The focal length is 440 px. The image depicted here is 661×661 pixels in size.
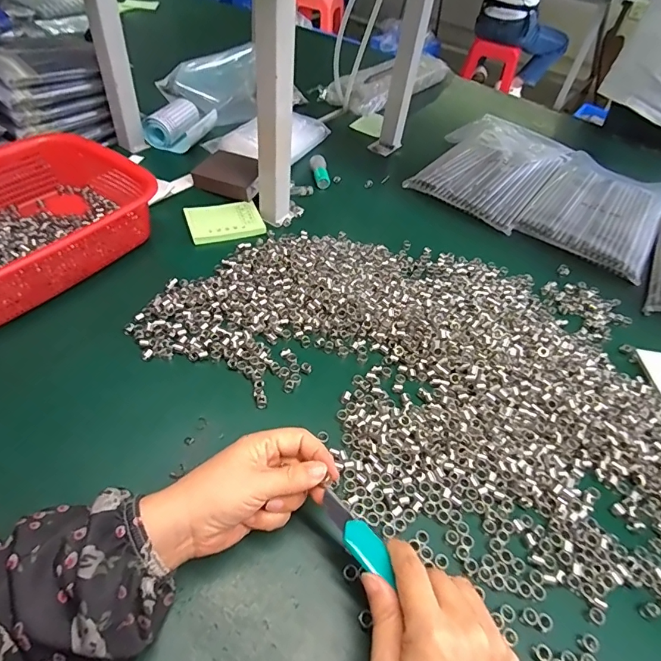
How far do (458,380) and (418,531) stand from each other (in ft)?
0.523

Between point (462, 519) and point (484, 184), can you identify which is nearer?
point (462, 519)

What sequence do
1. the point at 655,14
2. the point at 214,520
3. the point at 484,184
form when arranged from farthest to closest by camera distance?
the point at 655,14 > the point at 484,184 > the point at 214,520

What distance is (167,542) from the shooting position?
0.279 meters

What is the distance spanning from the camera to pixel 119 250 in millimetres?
518

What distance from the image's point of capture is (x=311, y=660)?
11.49 inches

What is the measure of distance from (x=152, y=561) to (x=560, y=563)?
11.79 inches

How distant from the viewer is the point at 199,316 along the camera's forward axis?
1.561 ft

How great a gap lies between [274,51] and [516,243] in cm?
42.2

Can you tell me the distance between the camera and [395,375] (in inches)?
17.93

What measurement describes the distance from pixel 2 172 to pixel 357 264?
17.81 inches

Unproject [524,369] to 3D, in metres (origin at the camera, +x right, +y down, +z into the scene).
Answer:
(0.199, 0.040, 0.454)

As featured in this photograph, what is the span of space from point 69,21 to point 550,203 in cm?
139.9

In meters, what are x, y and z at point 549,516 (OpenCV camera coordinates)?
(0.182, 0.155, 0.368)

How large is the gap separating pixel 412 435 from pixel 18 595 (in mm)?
295

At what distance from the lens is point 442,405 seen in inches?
16.83

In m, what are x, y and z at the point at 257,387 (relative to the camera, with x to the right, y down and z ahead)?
(-0.069, 0.055, 0.421)

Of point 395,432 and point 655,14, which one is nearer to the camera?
point 395,432

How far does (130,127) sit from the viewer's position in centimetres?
71.1

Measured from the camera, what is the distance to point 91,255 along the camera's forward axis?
1.593 ft

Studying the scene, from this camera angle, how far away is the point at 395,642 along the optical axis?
0.802 feet

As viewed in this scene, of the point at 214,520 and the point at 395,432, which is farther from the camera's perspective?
the point at 395,432

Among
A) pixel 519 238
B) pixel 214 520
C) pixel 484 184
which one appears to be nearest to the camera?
pixel 214 520
